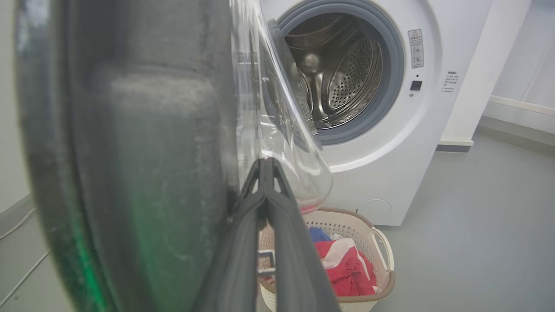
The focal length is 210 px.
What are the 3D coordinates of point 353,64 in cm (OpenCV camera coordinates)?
(30.6, -33.6, 82.4)

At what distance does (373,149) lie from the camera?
58.0 centimetres

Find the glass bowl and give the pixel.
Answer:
(277,130)

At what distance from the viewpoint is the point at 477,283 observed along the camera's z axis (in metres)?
0.556

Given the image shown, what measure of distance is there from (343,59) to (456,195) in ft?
2.459

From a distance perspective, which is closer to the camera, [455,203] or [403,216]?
[403,216]

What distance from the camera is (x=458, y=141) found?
1.174 meters

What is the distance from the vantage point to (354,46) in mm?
793

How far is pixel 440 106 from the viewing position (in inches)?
19.50

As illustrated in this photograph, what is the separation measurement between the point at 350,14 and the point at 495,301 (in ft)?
2.647

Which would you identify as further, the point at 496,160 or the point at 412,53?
the point at 496,160

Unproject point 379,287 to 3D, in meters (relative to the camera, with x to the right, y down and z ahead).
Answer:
(0.231, 0.305, 0.463)

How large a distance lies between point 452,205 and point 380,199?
0.437 metres

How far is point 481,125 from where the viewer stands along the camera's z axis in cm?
142.2

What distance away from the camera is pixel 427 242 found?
0.677 metres

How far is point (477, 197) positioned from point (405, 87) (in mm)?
746

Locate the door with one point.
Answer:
[151, 173]

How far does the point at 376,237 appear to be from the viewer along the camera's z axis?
56.0cm

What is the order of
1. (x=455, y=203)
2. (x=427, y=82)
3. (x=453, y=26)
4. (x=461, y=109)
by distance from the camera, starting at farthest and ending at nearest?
1. (x=461, y=109)
2. (x=455, y=203)
3. (x=427, y=82)
4. (x=453, y=26)
